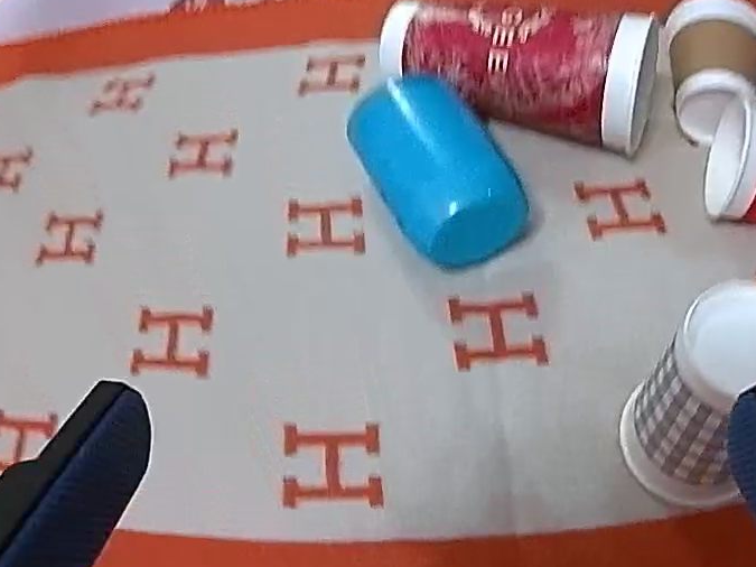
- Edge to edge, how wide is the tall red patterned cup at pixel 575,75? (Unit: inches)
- 2.8 inches
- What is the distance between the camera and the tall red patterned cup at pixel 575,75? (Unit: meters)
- 0.387 meters
